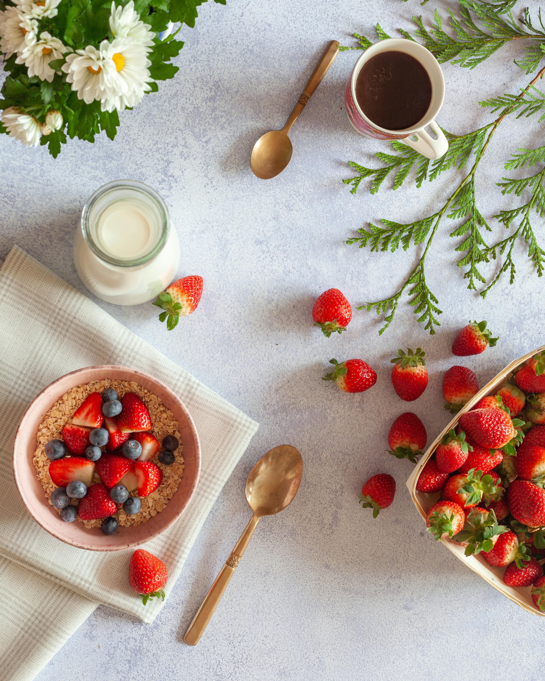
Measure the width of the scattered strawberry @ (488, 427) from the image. 2.9 cm
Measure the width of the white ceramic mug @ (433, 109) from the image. 7.5 cm
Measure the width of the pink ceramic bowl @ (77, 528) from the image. 13.4 cm
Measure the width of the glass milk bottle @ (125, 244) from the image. 7.4 cm
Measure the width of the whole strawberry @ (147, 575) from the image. 3.0 cm
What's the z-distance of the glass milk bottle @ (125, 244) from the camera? 54.9 cm
